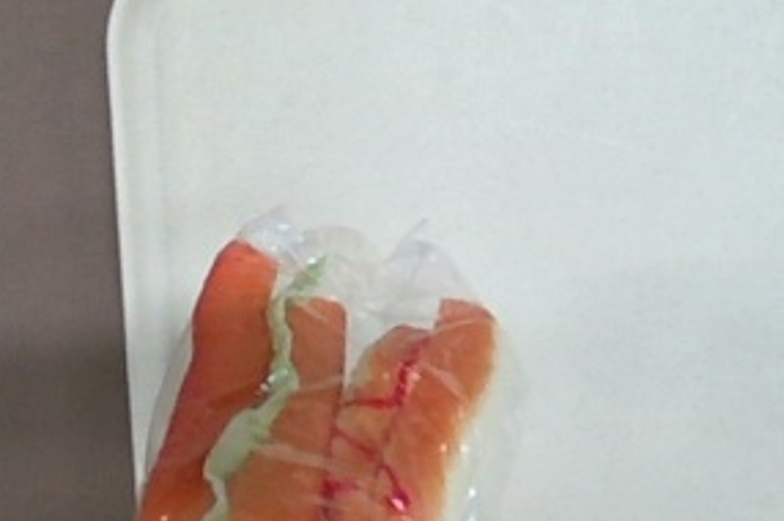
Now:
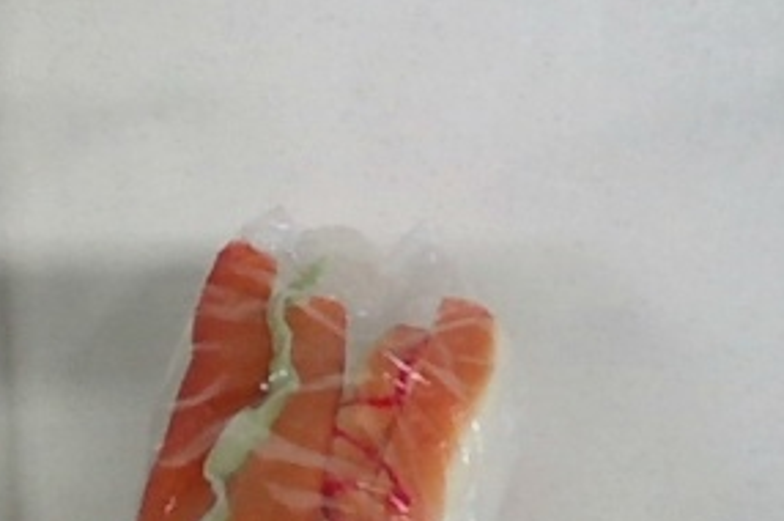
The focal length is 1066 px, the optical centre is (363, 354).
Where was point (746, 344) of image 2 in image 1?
[771, 267]
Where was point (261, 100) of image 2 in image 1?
[367, 87]
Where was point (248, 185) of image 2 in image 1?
[358, 156]
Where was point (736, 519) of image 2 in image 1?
[770, 416]
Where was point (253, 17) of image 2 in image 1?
[359, 23]
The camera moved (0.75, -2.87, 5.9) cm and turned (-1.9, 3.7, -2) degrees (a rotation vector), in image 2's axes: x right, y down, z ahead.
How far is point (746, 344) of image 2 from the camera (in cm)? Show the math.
In image 1: (771, 267)
Lens distortion: small
Without the rotation = (771, 267) rotated by (1.9, -3.7, 2) degrees = (698, 246)
Shift in y = 246 - 344 = -98 px
Pixels from centre = 246 - 354 = -108 px
Depth = (focal length * move down - pixels from centre * move ahead) / shift = (1066 * (-2.87) - (-108) * 5.9) / (-98) = (-3059.42 - (-637.2)) / (-98) = -2422.22 / (-98) = 24.7 cm
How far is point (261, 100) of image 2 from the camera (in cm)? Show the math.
In image 1: (367, 87)
Lens distortion: small
Without the rotation = (367, 87) rotated by (1.9, -3.7, 2) degrees = (308, 48)
Shift in y = 48 - 100 = -52 px
Pixels from centre = 48 - 354 = -306 px
Depth = (focal length * move down - pixels from centre * move ahead) / shift = (1066 * (-2.87) - (-306) * 5.9) / (-52) = (-3059.42 - (-1805.4)) / (-52) = -1254.02 / (-52) = 24.1 cm
